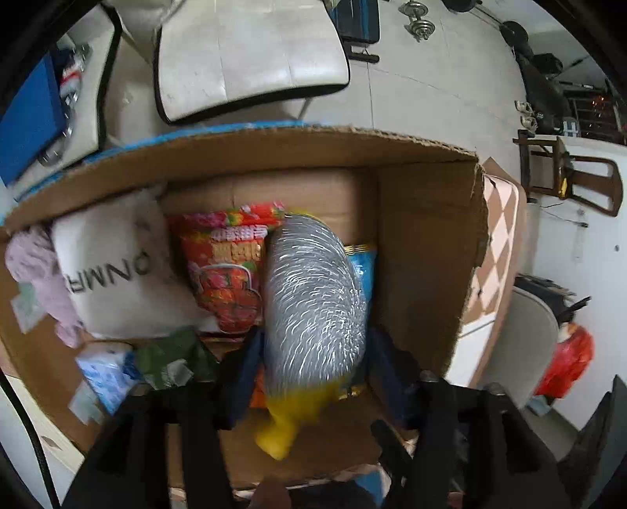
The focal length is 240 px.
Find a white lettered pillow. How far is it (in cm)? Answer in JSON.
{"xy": [117, 274], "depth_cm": 12.0}
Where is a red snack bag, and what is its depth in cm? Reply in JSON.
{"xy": [227, 274], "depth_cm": 16.3}
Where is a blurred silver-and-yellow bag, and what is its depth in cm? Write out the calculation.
Position in the image: (313, 297)
Edge pixels: (264, 335), (365, 340)
Size in pixels = √((365 − 264)² + (340 − 335)²) = 101 px
Real size ≈ 4.8 cm
Depth = focal length × real size / size in pixels = 240 × 4.8 / 101 = 11.4 cm
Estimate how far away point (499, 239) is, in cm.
31.5
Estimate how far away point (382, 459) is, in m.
0.108
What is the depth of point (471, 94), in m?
0.943
